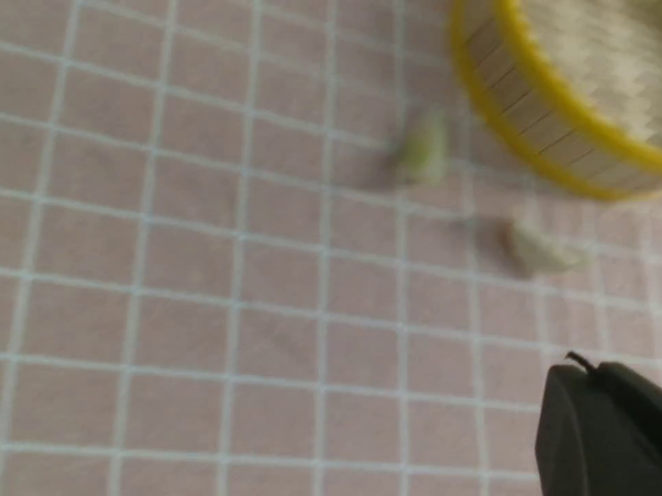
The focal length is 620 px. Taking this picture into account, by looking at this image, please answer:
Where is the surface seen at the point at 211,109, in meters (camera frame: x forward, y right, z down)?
(0.362, -0.069, -0.080)

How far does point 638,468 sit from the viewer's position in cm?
8.4

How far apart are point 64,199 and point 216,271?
3.24 inches

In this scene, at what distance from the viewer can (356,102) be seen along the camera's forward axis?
1.324ft

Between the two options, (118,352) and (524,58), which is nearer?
(118,352)

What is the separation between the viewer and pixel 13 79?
0.33m

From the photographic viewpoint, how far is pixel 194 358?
1.031 ft

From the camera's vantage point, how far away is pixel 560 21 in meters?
0.46

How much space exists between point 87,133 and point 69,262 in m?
0.07

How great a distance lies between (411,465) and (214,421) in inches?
4.36

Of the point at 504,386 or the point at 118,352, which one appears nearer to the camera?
the point at 118,352

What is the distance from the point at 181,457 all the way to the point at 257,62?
0.23 m

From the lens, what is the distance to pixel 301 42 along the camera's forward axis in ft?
1.32

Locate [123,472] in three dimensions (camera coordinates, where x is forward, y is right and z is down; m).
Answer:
(0.287, -0.095, 0.103)

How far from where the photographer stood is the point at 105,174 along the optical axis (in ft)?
1.07

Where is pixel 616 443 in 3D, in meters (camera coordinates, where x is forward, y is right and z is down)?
(0.089, 0.041, 0.028)

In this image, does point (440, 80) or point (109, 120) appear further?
point (440, 80)

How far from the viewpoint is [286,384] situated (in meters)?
0.33

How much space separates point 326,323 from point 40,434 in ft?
0.49

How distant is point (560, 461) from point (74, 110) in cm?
30.6

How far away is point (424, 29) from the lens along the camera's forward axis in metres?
0.45
